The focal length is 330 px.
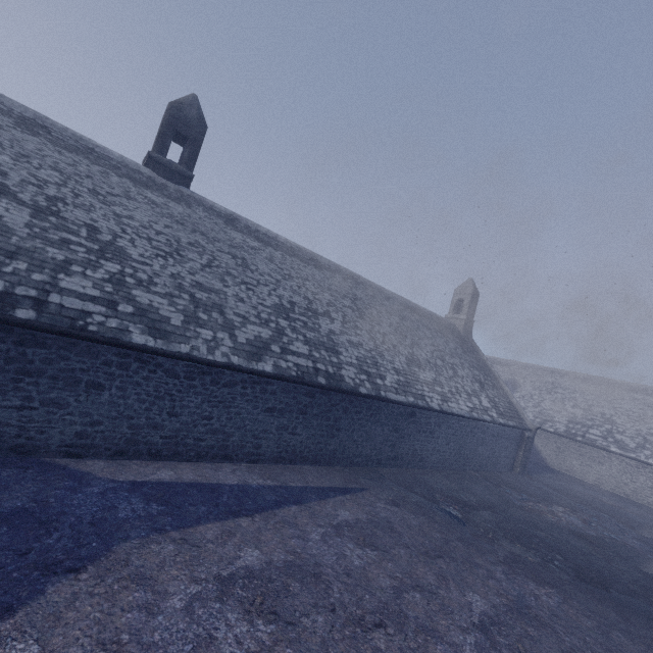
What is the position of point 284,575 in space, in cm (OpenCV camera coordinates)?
(-75, 442, 579)

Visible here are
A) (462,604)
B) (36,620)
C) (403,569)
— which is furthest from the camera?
(403,569)

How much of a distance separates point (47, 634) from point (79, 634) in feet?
1.05

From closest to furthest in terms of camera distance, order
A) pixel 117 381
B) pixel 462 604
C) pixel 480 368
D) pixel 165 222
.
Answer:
pixel 462 604 → pixel 117 381 → pixel 165 222 → pixel 480 368

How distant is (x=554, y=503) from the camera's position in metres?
16.1

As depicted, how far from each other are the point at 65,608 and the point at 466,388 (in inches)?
747

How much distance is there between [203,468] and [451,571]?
6.62m

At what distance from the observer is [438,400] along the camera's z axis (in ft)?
52.2

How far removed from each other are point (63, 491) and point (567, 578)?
1238cm

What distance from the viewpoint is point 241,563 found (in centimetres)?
578

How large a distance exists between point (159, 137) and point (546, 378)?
126 feet

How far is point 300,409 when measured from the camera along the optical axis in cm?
1105

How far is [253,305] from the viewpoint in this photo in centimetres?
1185

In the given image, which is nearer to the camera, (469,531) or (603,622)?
(603,622)

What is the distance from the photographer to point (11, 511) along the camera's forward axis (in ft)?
17.8

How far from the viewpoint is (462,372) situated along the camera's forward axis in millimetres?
20391

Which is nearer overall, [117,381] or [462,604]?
[462,604]

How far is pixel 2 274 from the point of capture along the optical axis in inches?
276

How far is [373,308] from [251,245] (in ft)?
24.9

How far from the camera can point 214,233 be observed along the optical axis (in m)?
13.7

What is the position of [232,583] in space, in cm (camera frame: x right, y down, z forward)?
(-153, 416, 529)

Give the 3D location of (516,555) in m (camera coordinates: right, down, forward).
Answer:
(5.39, 6.48, 9.24)

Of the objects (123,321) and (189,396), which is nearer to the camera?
(123,321)
